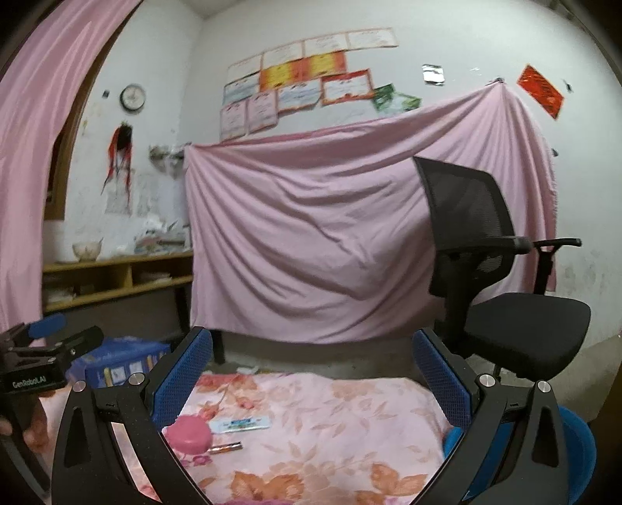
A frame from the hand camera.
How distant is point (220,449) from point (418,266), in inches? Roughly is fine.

37

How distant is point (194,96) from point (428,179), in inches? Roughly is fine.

68

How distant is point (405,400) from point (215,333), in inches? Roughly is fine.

51

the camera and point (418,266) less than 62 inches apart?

Yes.

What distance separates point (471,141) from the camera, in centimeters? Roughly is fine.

81

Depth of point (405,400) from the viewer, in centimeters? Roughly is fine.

26

